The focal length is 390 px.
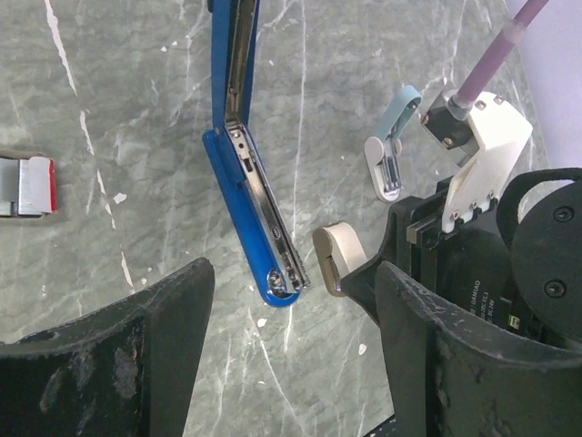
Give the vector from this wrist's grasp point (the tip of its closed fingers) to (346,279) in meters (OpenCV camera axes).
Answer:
(0.043, 0.030, 0.159)

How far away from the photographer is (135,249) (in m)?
0.280

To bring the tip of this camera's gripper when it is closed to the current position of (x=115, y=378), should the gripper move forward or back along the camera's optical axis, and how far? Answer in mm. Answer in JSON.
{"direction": "back", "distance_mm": 74}

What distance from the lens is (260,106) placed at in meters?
0.344

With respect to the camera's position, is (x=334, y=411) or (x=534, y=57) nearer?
(x=334, y=411)

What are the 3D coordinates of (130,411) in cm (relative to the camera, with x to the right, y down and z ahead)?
(-3.3, 4.0, 8.2)

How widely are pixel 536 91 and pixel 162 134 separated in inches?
24.02

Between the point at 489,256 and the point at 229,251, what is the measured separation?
188mm

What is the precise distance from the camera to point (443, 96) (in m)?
0.204

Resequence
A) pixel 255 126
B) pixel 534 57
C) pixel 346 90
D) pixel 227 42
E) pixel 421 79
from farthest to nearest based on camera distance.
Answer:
pixel 534 57 → pixel 421 79 → pixel 346 90 → pixel 255 126 → pixel 227 42

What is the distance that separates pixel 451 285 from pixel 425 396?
0.148 m

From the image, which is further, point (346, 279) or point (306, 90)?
point (306, 90)

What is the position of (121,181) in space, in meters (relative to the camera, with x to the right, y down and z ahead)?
(-0.119, -0.026, 0.281)

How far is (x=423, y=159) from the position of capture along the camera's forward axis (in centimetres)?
43.7

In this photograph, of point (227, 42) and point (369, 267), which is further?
point (369, 267)

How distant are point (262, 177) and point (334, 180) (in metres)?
0.093

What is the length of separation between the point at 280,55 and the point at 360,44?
0.105 m

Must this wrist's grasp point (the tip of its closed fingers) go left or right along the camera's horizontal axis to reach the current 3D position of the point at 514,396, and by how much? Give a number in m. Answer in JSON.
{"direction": "right", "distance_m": 0.028}

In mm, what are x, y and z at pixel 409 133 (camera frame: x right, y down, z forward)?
(133, -95, 432)

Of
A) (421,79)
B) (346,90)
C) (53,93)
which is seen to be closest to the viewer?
(53,93)

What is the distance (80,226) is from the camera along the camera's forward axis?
0.265 m

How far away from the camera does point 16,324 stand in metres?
0.242

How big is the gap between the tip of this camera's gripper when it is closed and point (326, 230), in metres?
0.188

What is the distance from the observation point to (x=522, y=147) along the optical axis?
21.0cm

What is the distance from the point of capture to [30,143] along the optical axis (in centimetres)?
25.8

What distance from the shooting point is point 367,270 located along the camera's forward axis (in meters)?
0.275
